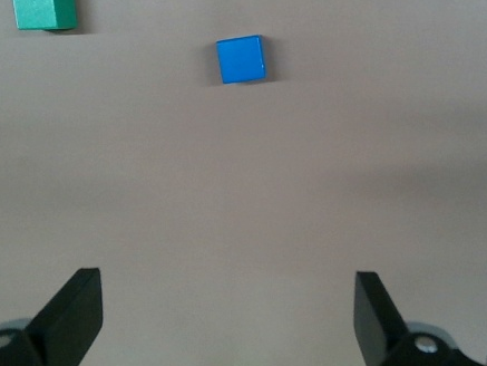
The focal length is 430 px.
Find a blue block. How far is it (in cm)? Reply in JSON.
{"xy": [242, 64], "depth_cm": 50.4}
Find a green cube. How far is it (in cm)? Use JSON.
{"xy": [41, 6], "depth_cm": 49.0}
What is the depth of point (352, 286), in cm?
61.1
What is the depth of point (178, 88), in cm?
55.7
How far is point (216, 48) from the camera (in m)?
0.543
